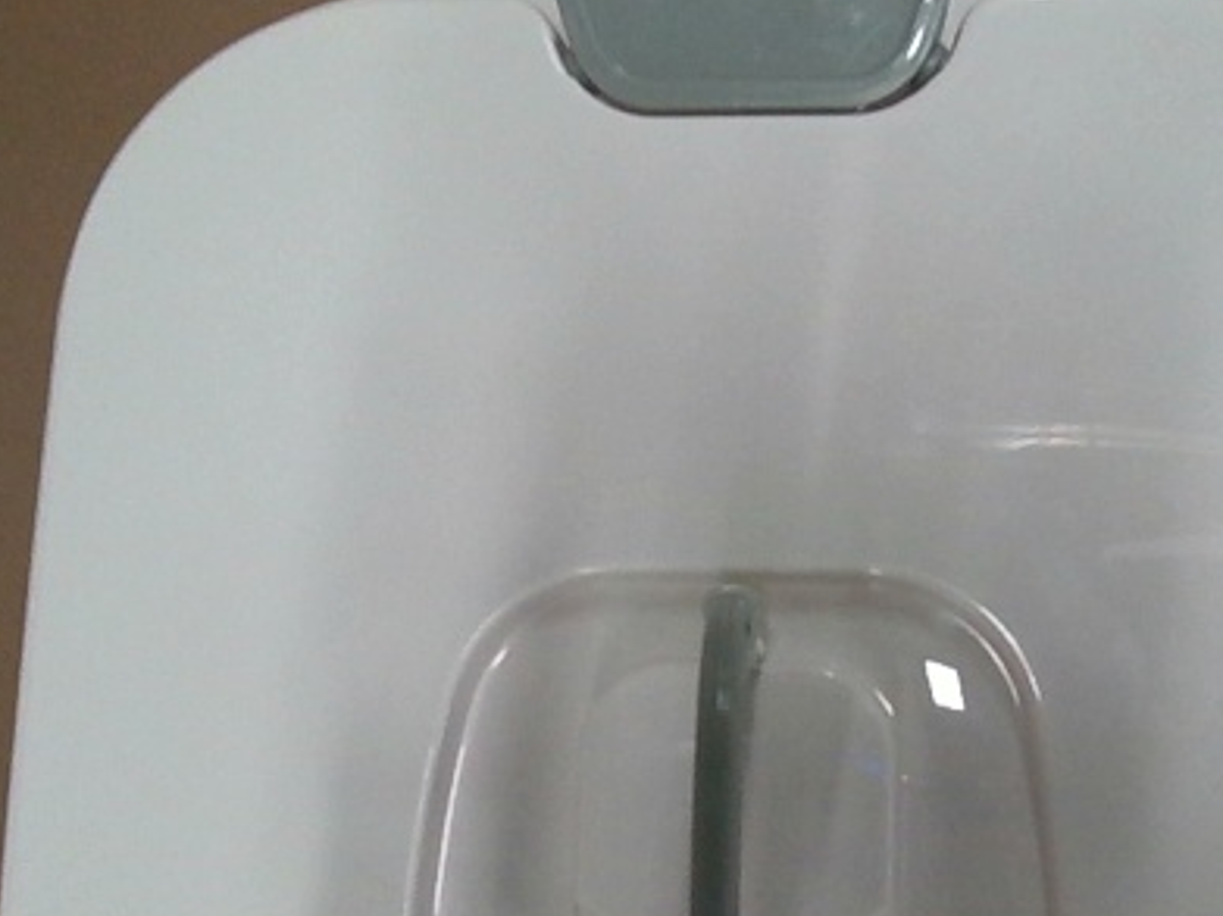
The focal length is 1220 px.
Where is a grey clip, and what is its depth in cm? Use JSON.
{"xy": [755, 14], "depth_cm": 18.0}
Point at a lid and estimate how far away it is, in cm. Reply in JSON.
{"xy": [342, 473], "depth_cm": 19.0}
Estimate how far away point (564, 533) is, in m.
0.195
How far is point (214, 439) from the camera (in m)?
0.185
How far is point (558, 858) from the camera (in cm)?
19.3
